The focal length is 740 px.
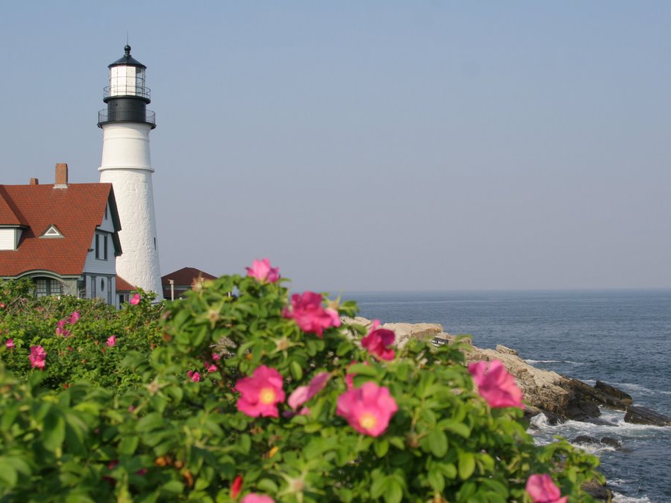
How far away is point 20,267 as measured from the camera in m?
30.5

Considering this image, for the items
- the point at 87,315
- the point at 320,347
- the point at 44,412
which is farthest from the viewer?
the point at 87,315

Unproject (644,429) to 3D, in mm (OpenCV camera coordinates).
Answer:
(11133, 6417, 26543)

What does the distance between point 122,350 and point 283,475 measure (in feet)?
24.8

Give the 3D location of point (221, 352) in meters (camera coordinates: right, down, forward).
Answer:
(-0.82, 0.72, 5.26)

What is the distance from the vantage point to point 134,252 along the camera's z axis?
119 feet

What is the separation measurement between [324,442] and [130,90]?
118 feet

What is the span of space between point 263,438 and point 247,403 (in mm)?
223

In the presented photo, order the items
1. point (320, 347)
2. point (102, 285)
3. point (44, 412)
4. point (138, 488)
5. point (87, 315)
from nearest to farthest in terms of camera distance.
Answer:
point (44, 412) < point (138, 488) < point (320, 347) < point (87, 315) < point (102, 285)

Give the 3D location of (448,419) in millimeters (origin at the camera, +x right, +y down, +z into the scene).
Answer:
(474, 701, 3077)

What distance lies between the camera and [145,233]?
3638 centimetres

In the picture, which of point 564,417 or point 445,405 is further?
point 564,417

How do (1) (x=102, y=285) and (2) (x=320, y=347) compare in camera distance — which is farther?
(1) (x=102, y=285)

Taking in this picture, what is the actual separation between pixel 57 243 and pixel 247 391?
30250mm

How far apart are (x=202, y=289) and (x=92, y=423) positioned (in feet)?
4.00

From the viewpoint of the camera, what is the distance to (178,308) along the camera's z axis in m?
4.03

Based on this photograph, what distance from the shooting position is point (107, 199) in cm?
3329

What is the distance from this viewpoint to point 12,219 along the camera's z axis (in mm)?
31262

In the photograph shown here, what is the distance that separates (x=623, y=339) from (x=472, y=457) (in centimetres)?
6494

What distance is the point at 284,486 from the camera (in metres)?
3.06

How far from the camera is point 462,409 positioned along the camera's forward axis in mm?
3097

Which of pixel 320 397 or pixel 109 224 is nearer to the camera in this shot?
pixel 320 397

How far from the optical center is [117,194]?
35880mm
